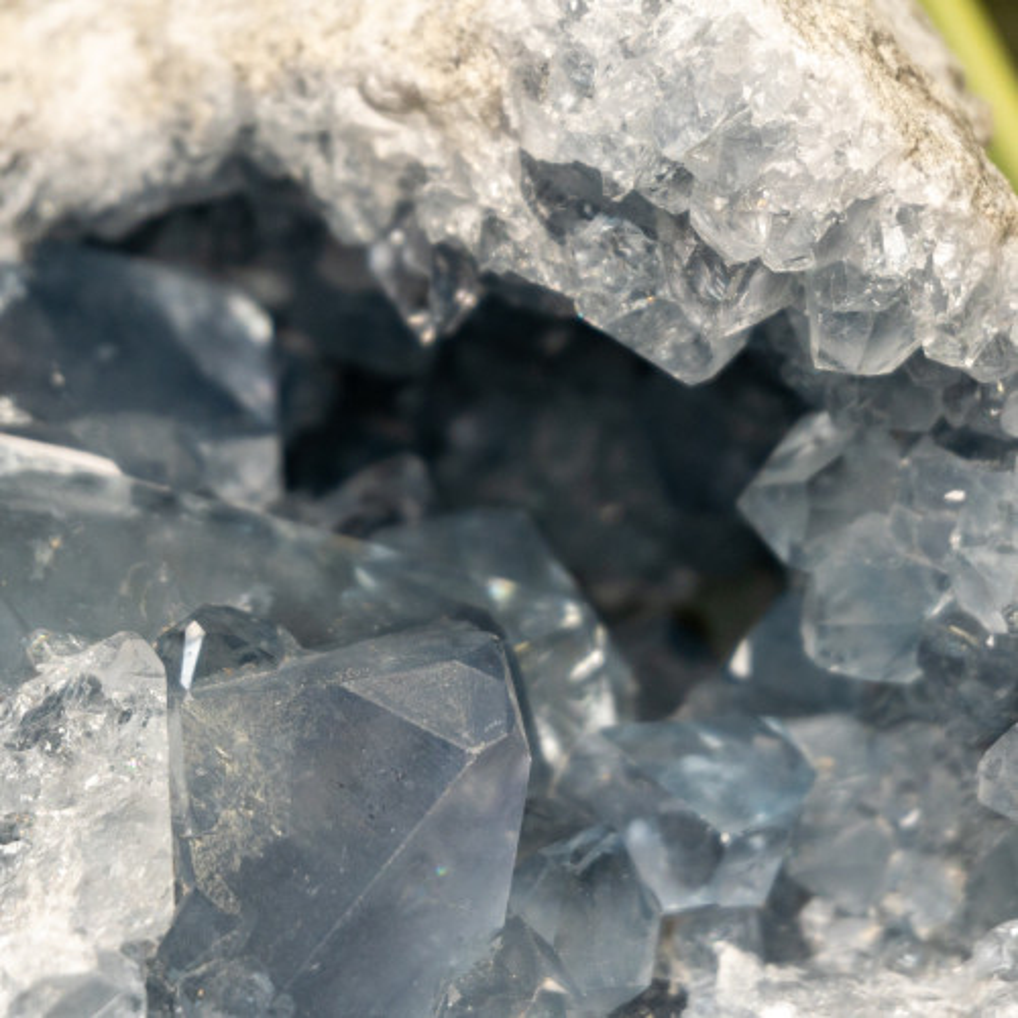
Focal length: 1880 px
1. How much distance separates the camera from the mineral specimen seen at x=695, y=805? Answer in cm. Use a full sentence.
The mineral specimen seen at x=695, y=805 appears at a camera distance of 11 cm.
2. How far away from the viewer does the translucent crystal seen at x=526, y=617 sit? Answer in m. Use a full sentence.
The distance from the camera to the translucent crystal seen at x=526, y=617 is 0.12 m.
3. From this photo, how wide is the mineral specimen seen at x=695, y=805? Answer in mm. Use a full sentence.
A gripper closing on the mineral specimen seen at x=695, y=805 needs an opening of about 14 mm.
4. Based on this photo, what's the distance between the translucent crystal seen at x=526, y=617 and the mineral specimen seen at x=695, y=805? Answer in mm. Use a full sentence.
As the crow flies, the translucent crystal seen at x=526, y=617 to the mineral specimen seen at x=695, y=805 is 16 mm.
